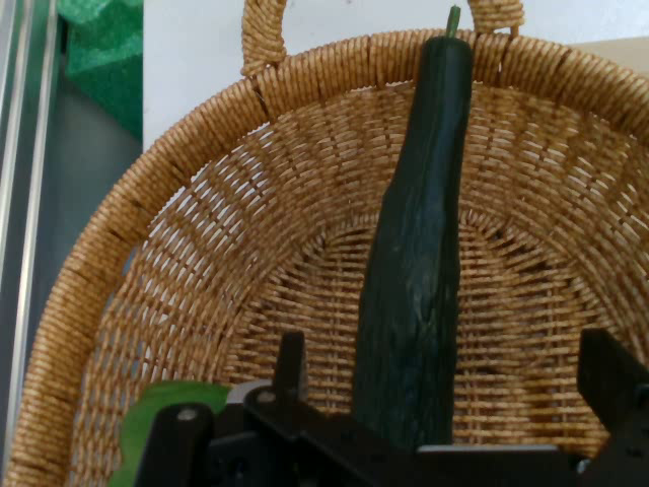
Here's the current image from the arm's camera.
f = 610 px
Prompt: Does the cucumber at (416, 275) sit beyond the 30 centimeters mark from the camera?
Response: no

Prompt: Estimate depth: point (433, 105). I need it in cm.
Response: 22 centimeters

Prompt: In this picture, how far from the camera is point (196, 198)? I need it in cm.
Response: 27 centimeters

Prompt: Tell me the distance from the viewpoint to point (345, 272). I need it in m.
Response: 0.29 meters

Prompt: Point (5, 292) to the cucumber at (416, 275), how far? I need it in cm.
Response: 33 centimeters

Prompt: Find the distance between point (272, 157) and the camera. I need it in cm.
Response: 28 centimeters

